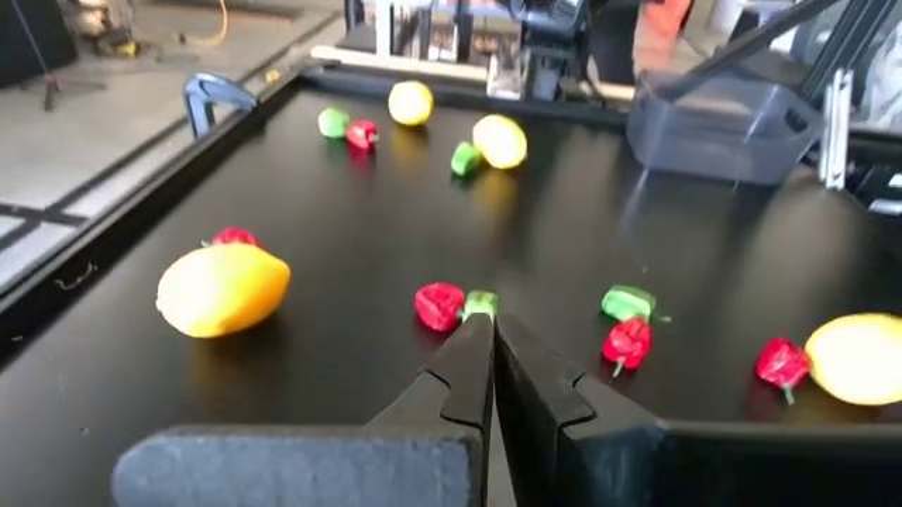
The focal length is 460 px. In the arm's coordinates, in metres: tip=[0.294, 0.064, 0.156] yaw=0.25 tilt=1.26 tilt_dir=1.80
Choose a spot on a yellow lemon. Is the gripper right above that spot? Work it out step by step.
Yellow lemon: at (223, 283)
Where the gripper would land: below the picture
Offset right in the picture ≈ -0.148 m
Offset up in the picture ≈ 0.140 m
Picture right, in the arm's axes = (cos(yaw), sin(yaw)) = (cos(0.25), sin(0.25)) = (0.969, 0.247)
Picture up, in the arm's axes = (-sin(yaw), cos(yaw)) = (-0.247, 0.969)
Move = offset right × picture right + offset up × picture up = -0.148 × (0.969, 0.247) + 0.140 × (-0.247, 0.969) = (-0.178, 0.099) m
Goal = tip + move = (0.294, 0.064) + (-0.178, 0.099) = (0.116, 0.163) m
Distance to move = √((-0.178)² + 0.099²) = 0.204 m
Lined up (within 0.02 m)? 0.204 ≥ 0.02, so no
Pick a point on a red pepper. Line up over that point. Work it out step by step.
Red pepper: at (784, 364)
Where the gripper would land: below the picture
Offset right in the picture ≈ 0.222 m
Offset up in the picture ≈ 0.122 m
Picture right, in the arm's axes = (cos(yaw), sin(yaw)) = (cos(0.25), sin(0.25)) = (0.969, 0.247)
Picture up, in the arm's axes = (-sin(yaw), cos(yaw)) = (-0.247, 0.969)
Move = offset right × picture right + offset up × picture up = 0.222 × (0.969, 0.247) + 0.122 × (-0.247, 0.969) = (0.185, 0.173) m
Goal = tip + move = (0.294, 0.064) + (0.185, 0.173) = (0.479, 0.237) m
Distance to move = √(0.185² + 0.173²) = 0.253 m
Lined up before moving (within 0.02 m)? 0.253 ≥ 0.02, so no
